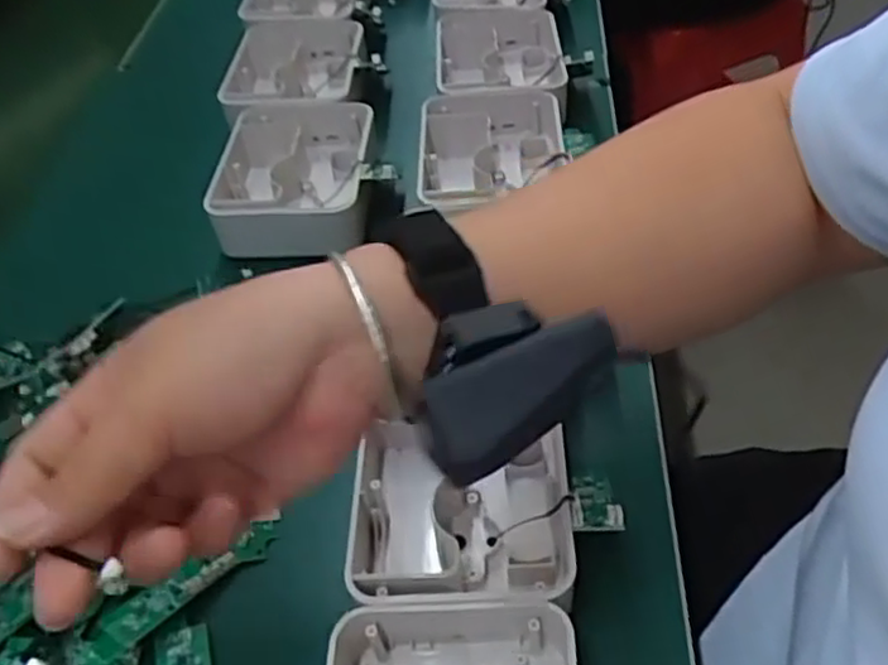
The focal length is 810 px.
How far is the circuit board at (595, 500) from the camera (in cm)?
37.3
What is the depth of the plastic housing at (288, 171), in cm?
57.9
